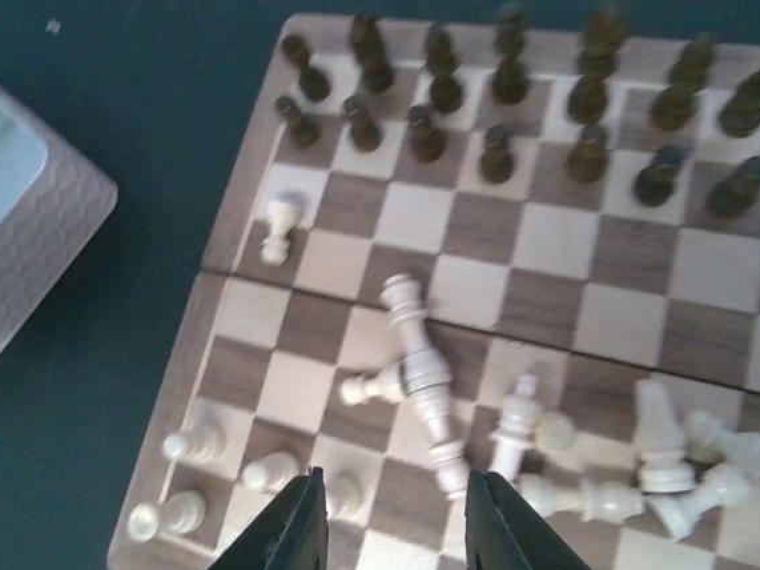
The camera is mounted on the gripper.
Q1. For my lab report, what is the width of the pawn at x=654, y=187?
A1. 1.3 centimeters

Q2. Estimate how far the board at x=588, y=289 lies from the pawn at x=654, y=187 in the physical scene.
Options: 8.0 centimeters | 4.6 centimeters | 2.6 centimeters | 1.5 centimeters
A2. 4.6 centimeters

